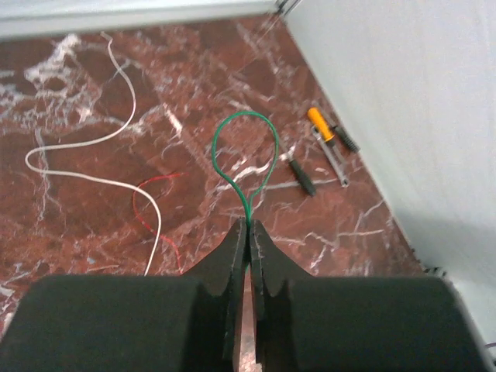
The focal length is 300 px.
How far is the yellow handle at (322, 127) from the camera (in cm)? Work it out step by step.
Real size: about 7.4 cm
Opposite edges: (310, 108), (330, 139)
Apparent size = sqrt((330 - 310)^2 + (139 - 108)^2) = 37 px
Distance from the camera = focal length * real size / apparent size = 300 * 7.4 / 37 = 60.0 cm
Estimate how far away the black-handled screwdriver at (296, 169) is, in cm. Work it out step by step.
Real size: about 11.1 cm
Opposite edges: (279, 143), (314, 195)
Apparent size = sqrt((314 - 279)^2 + (195 - 143)^2) = 63 px
Distance from the camera = focal length * real size / apparent size = 300 * 11.1 / 63 = 52.9 cm
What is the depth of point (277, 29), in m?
0.64
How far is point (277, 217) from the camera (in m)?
0.49
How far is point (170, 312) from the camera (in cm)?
3.2
